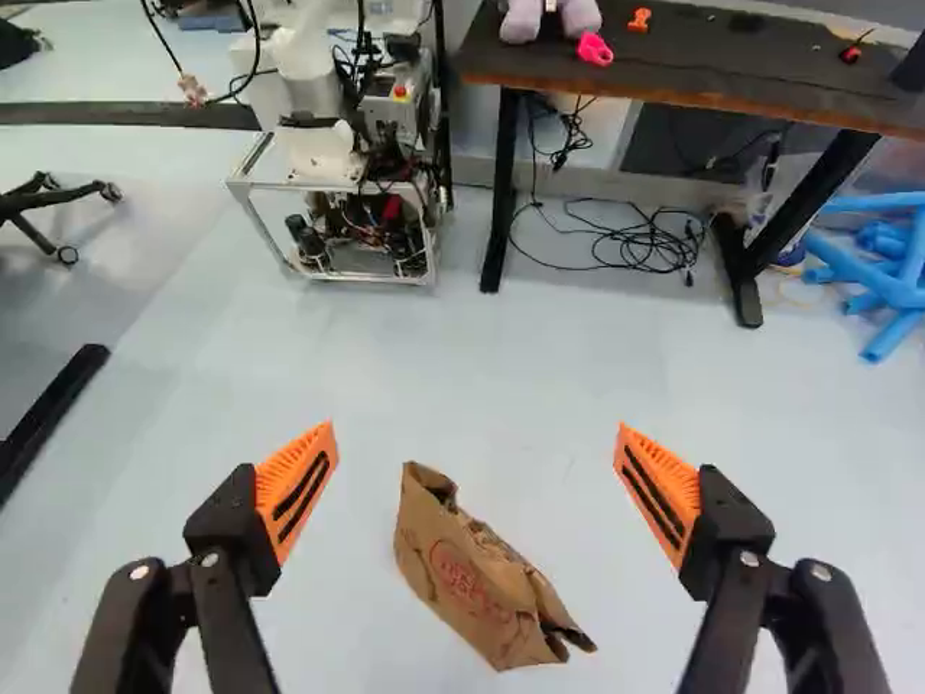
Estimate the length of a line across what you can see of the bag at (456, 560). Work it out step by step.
Real size ~ 32.3 cm
Edges: (399, 502), (554, 662)
Size in the image = sqrt((554 - 399)**2 + (662 - 502)**2) = 223 px
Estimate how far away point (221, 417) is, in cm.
92.9
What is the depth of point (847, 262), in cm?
113.6
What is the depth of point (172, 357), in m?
1.021
